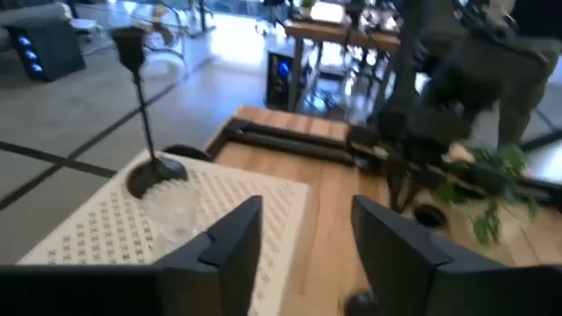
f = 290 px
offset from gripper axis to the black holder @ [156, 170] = left: 0.157 meters, then down: 0.068 meters
